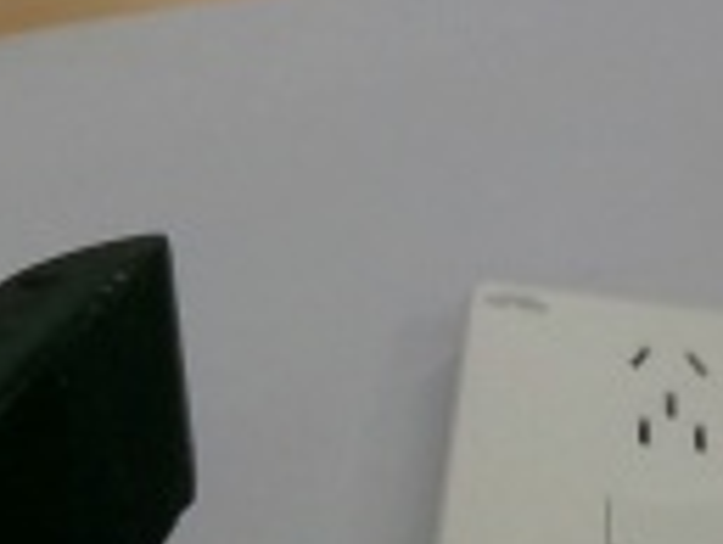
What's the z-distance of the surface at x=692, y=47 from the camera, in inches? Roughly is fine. 17 inches.
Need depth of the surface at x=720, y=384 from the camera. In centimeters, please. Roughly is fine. 28 centimeters.
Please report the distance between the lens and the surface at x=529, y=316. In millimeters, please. 292 millimeters.
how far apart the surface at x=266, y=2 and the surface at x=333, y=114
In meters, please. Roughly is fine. 0.07 meters.
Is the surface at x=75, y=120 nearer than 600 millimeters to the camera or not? Yes.
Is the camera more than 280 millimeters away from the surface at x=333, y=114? Yes.
